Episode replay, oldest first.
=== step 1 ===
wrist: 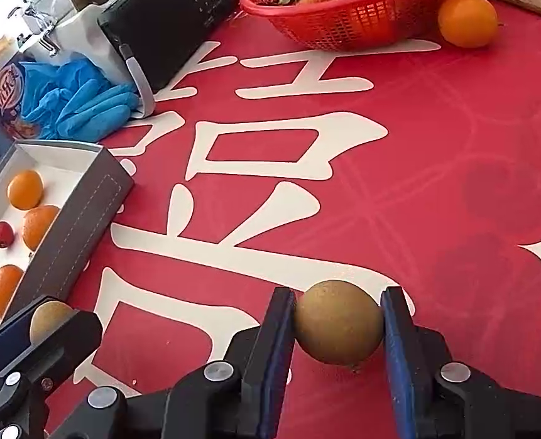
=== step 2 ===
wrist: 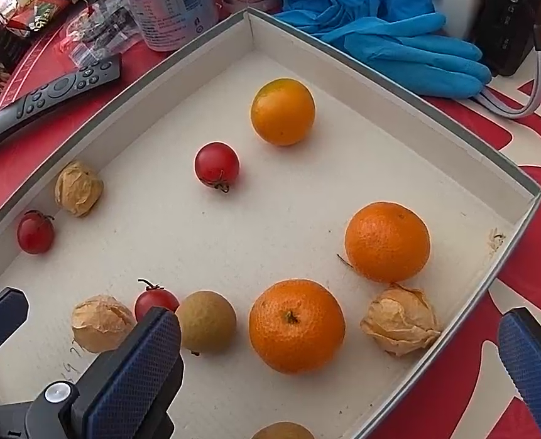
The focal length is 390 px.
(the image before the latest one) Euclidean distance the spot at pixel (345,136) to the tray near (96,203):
15.5 cm
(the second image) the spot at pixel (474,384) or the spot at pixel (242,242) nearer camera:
the spot at pixel (474,384)
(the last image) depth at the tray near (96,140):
21.4 cm
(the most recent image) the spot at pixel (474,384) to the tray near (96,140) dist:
23.8 cm
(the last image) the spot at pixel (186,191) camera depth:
21.0 cm
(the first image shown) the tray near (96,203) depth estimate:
22.6 cm
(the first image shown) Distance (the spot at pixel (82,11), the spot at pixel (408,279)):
32.5 cm
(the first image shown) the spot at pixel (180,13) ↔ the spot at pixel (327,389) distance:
32.5 cm
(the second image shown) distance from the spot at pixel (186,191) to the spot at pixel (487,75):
18.9 cm
